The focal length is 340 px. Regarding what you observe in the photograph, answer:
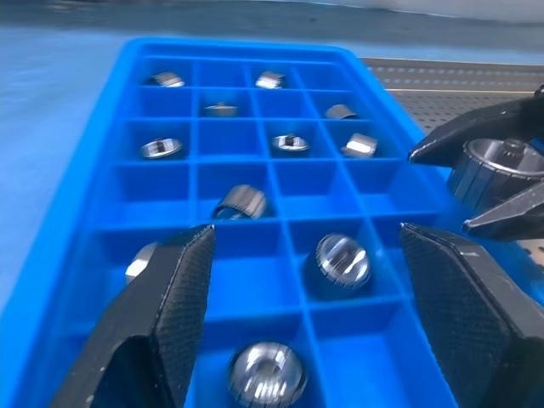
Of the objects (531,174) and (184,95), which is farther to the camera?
(184,95)

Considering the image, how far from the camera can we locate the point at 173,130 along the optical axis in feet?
0.857

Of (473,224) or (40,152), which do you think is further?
(40,152)

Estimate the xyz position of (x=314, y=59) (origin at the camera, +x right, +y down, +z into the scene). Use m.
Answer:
(0.043, -0.157, 0.361)

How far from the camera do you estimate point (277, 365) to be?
0.138 m

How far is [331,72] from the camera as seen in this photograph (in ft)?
1.176

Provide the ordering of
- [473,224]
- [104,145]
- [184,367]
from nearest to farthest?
[184,367] < [473,224] < [104,145]

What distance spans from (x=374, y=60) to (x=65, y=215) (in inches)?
15.49

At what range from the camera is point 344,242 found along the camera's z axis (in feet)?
0.626

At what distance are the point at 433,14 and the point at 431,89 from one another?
1.386 ft

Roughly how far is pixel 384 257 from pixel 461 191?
5.1cm

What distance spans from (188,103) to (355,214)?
192 mm

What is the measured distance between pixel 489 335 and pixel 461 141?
0.398 ft

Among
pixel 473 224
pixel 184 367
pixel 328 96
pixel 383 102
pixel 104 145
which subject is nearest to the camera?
pixel 184 367

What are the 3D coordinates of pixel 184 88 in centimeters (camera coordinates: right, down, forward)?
(-8.2, -10.4, 30.1)

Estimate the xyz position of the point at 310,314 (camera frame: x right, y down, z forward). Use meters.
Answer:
(0.017, 0.052, 0.156)

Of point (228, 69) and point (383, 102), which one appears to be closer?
point (383, 102)

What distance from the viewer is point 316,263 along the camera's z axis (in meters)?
0.180

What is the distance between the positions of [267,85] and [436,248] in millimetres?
290

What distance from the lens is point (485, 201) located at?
15.1 cm

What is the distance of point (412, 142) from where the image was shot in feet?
0.768

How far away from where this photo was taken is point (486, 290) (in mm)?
63

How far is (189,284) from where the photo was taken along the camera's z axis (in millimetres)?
77
